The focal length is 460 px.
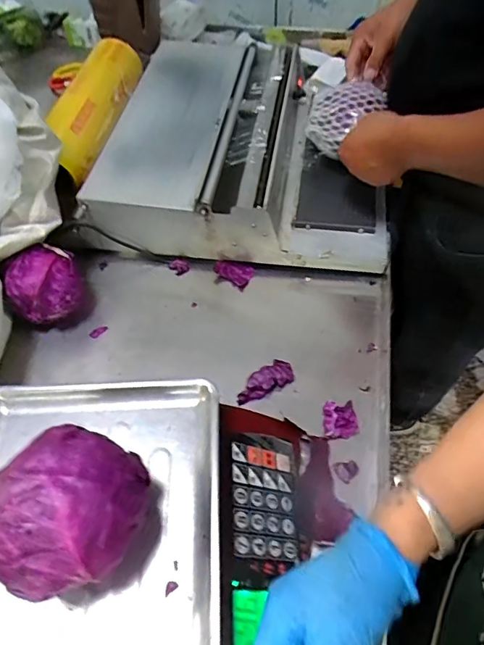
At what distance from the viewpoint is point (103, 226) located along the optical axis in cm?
68.3

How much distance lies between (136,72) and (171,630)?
841 millimetres

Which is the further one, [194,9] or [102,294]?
[194,9]

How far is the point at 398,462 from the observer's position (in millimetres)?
1384

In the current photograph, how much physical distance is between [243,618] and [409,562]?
0.18 meters

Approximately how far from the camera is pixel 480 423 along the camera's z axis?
346 millimetres

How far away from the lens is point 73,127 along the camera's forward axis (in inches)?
28.30

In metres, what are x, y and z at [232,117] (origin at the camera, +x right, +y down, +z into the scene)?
(-0.014, -0.327, 0.730)

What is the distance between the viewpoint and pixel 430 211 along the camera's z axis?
73.5 cm

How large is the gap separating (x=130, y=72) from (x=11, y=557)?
0.79 meters

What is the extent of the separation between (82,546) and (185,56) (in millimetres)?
851

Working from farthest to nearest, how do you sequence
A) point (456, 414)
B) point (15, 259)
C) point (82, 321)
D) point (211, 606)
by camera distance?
point (456, 414)
point (82, 321)
point (15, 259)
point (211, 606)

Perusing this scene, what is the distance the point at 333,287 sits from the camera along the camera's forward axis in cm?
72.4

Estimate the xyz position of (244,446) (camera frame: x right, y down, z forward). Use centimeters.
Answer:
(0.3, 13.0, 48.2)

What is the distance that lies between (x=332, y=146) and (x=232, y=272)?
24.5cm

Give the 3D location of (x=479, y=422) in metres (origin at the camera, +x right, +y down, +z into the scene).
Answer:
(0.180, 0.076, 0.347)

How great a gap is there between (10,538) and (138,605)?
0.415 feet

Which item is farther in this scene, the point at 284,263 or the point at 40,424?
the point at 284,263

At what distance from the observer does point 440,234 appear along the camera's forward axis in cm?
73.4

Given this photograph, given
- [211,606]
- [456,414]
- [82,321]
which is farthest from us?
[456,414]

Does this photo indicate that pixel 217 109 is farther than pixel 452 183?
Yes

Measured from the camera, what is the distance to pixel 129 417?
46.2 centimetres

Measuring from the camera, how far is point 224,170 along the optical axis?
69.5cm
